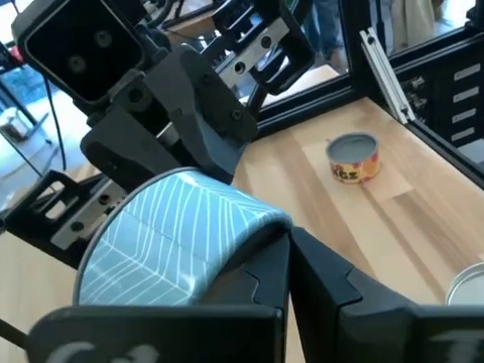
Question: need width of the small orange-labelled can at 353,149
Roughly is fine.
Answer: About 57 mm.

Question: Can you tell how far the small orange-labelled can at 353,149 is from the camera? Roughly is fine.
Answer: About 400 mm.

